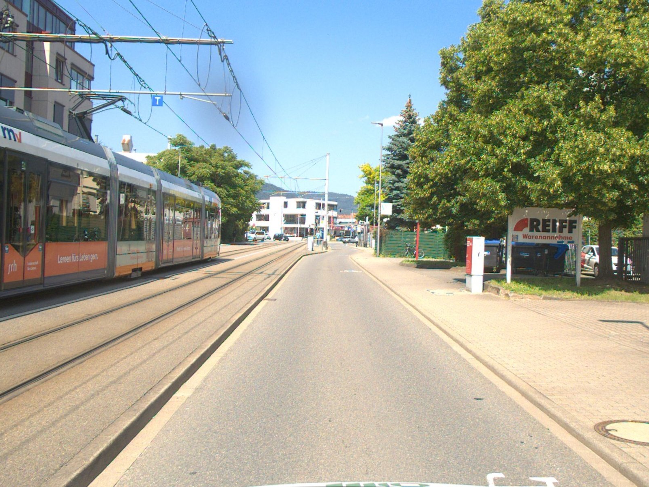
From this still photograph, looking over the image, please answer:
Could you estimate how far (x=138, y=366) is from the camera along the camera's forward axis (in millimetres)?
6968

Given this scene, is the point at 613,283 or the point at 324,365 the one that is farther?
the point at 613,283

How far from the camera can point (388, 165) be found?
5597 cm

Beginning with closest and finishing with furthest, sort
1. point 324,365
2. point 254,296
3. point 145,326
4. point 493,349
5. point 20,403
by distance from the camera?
point 20,403
point 324,365
point 493,349
point 145,326
point 254,296

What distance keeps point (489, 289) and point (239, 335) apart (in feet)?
31.2

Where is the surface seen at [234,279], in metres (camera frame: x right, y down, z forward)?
(-2.77, 1.06, 20.29)

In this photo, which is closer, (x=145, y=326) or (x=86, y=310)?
(x=145, y=326)

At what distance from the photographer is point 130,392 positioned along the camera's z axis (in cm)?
580

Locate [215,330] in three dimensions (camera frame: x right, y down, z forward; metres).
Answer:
(-1.61, 1.22, 9.71)

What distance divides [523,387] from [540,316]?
627 cm

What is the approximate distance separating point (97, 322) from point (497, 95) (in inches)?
539

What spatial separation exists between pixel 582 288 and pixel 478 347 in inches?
403

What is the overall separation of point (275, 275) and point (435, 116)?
13379 mm

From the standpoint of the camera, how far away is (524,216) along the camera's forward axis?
19249 millimetres

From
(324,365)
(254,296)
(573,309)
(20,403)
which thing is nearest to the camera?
(20,403)

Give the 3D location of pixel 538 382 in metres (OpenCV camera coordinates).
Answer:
(2.26, 1.40, 6.86)

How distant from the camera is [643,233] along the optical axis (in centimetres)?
2140

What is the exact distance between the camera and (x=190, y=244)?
2579 centimetres

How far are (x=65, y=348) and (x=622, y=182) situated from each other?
1328 centimetres

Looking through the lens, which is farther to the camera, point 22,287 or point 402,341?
point 22,287

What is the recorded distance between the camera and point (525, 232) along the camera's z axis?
19.2m

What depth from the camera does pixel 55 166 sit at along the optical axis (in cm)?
1272

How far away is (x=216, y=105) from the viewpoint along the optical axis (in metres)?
19.3
